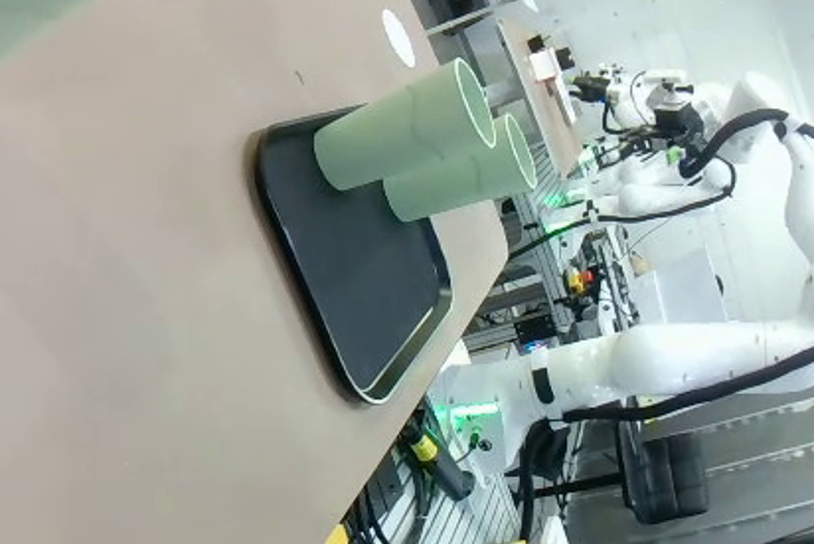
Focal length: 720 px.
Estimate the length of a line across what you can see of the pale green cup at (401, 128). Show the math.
Real size ≈ 6.7 cm
Edges: (385, 97), (419, 164)
Size in pixels = √((419 − 385)² + (164 − 97)²) = 75 px
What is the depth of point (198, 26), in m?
0.549
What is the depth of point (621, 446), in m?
3.082
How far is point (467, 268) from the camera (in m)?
0.991
